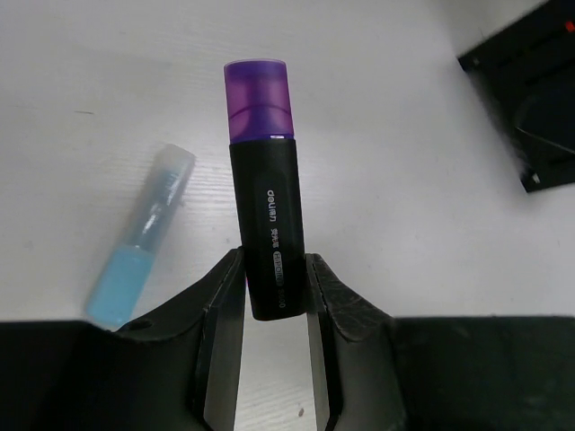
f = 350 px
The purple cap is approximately 2.5 cm in width.
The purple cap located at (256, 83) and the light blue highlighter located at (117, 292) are 14.1 cm apart.
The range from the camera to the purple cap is 13.9 cm.
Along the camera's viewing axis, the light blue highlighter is 19.9 cm out.
